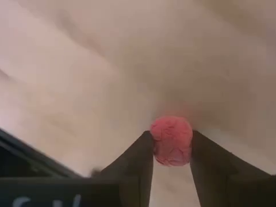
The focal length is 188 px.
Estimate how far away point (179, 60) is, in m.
0.095
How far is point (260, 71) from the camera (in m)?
0.089
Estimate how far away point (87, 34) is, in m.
0.099
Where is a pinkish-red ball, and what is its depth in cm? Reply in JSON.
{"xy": [172, 140], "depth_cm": 9.3}
